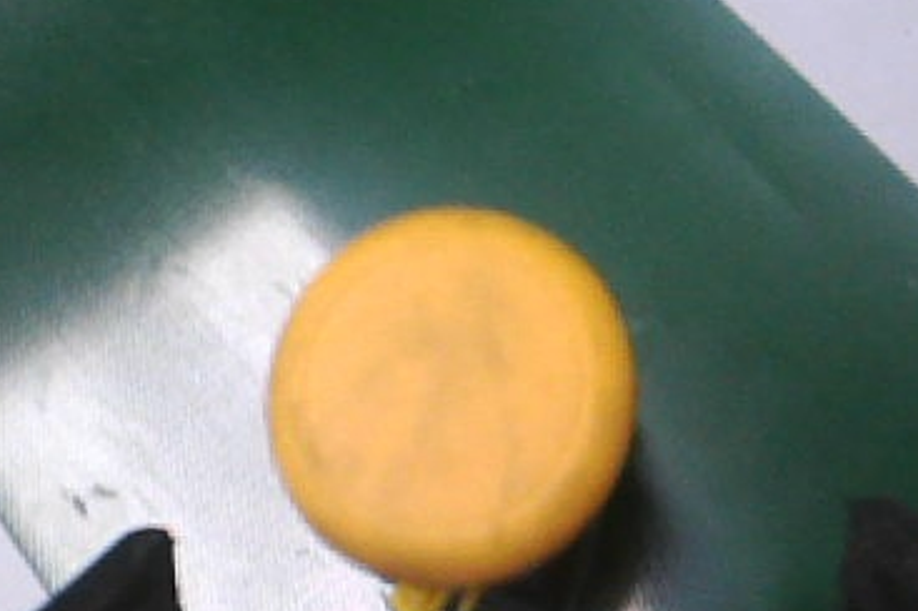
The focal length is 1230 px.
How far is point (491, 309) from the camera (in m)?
0.12
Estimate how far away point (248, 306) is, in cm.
20.4
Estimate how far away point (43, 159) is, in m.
0.22
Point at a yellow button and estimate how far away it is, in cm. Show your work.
Location: (453, 366)
Opposite edges: (321, 532), (586, 266)
Size in pixels = √((586 − 321)² + (532 − 266)²) = 375 px
True size ≈ 3.6 cm
Depth = focal length × true size / size in pixels = 1230 × 3.6 / 375 = 11.8 cm
